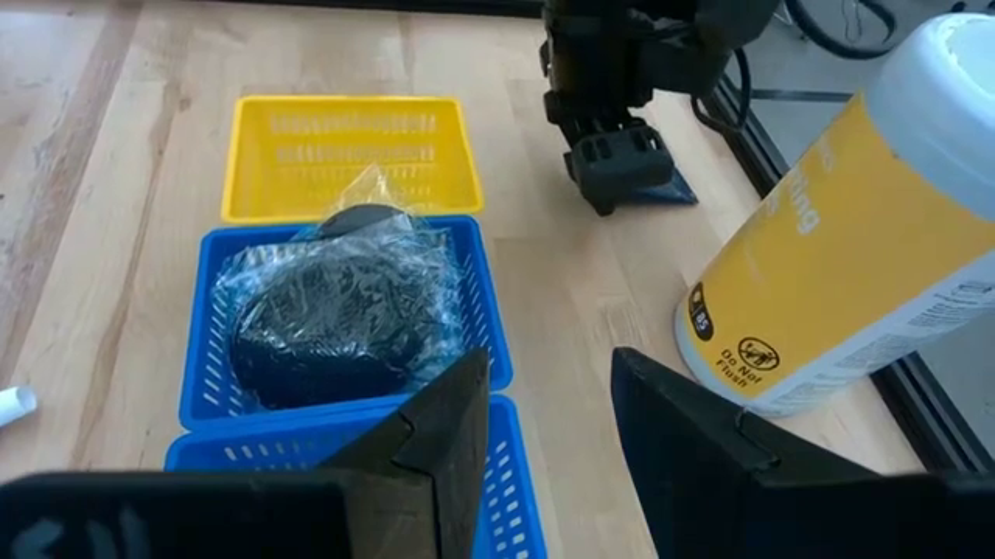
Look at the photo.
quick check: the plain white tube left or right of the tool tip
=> The side of the gripper that the plain white tube is on is the left.
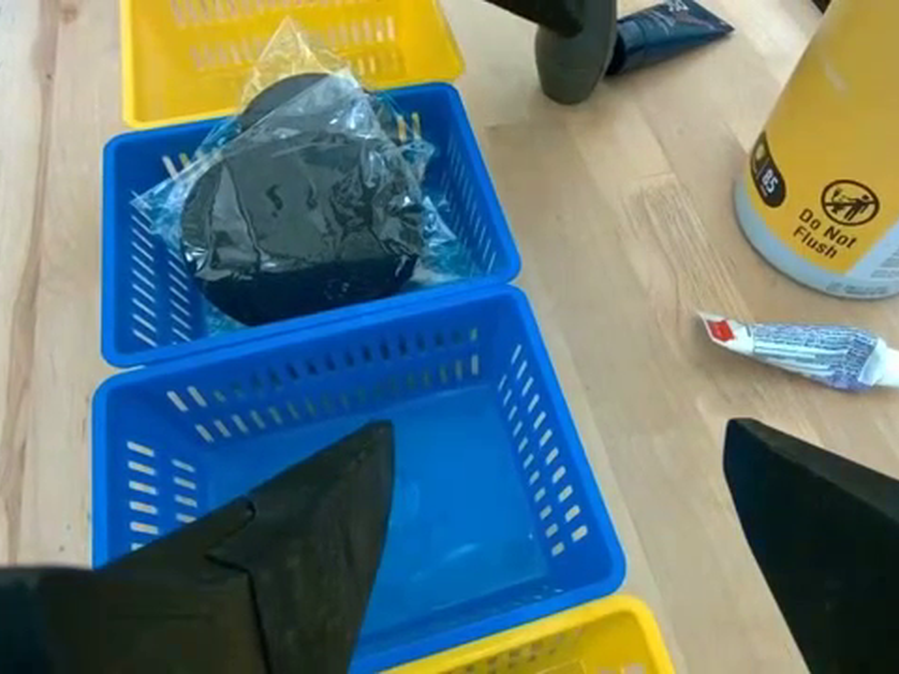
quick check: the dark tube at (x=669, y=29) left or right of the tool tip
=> The side of the gripper that the dark tube at (x=669, y=29) is on is the right.
